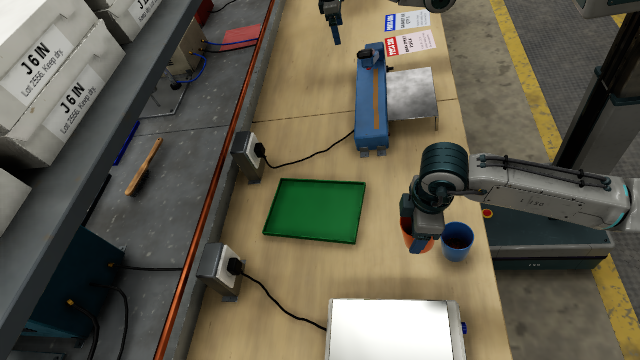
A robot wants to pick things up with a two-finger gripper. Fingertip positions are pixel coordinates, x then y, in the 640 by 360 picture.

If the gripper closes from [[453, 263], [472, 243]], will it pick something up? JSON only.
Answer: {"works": true}

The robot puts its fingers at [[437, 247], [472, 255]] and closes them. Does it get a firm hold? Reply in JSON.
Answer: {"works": true}

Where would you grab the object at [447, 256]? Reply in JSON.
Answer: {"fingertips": [[436, 250], [474, 255]]}

